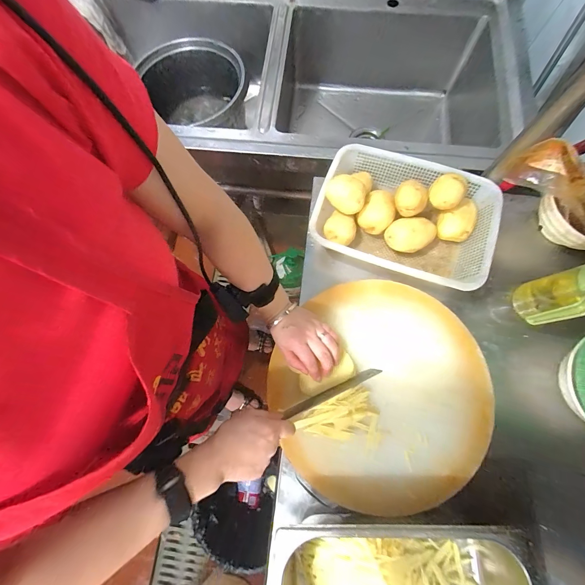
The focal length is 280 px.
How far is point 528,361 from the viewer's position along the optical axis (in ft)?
1.540

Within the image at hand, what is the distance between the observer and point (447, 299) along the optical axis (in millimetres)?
517

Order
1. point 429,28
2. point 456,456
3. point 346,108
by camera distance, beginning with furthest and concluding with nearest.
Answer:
point 346,108 > point 429,28 > point 456,456

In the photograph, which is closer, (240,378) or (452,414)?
(452,414)

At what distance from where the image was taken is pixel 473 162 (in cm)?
59.7

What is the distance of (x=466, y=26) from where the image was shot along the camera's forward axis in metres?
0.818

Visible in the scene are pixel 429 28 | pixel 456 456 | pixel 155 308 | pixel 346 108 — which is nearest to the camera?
pixel 155 308

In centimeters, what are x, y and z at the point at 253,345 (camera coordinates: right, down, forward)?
(-16.8, 22.6, 121.5)

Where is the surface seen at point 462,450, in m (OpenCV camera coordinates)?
(0.252, 0.234, 0.421)

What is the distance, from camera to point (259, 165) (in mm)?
661

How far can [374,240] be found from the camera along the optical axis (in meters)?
0.560

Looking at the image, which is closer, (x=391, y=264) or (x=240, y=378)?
(x=391, y=264)

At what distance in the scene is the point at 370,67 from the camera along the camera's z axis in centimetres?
103.6

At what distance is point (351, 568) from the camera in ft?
1.311

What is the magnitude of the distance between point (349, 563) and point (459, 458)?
0.217 meters

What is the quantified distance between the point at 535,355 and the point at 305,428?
402mm

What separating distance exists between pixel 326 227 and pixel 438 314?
0.243m

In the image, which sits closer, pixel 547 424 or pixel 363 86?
pixel 547 424

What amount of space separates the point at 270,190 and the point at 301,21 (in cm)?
65.7

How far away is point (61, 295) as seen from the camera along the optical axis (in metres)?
0.157

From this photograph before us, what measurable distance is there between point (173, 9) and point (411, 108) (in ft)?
2.711

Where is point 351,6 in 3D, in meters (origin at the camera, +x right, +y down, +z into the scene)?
(0.184, -0.892, 0.883)

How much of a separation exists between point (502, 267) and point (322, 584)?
1.989 feet
